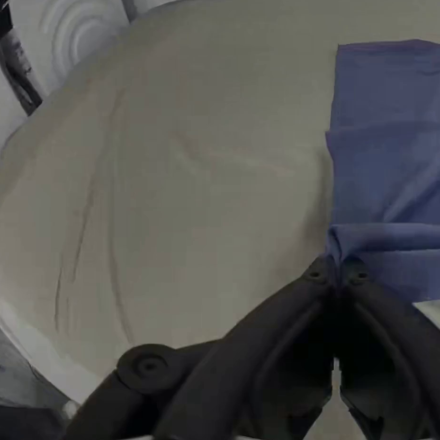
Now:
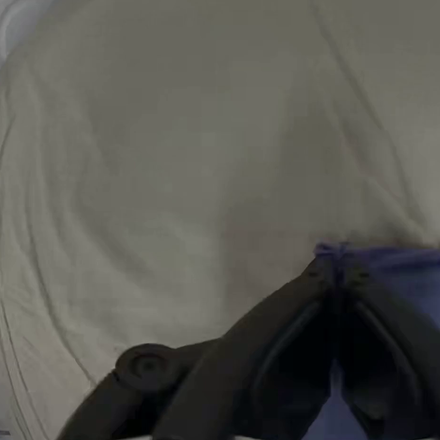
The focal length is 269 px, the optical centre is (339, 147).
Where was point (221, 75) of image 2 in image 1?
[309, 66]
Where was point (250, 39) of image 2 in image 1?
[319, 55]
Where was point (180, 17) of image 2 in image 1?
[274, 44]
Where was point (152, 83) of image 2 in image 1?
[270, 68]
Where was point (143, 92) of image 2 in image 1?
[265, 71]
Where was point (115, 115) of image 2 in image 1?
[247, 79]
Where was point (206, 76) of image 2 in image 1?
[301, 66]
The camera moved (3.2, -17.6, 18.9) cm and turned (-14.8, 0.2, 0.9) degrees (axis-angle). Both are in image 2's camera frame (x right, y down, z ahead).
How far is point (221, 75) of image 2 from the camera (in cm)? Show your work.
Match in image 1: (309, 66)
Lens distortion: too large to triangulate
Depth by eye ≈ 17.4 cm
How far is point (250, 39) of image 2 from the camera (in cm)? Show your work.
Match in image 1: (319, 55)
Lens distortion: too large to triangulate
Depth by eye ≈ 19.2 cm
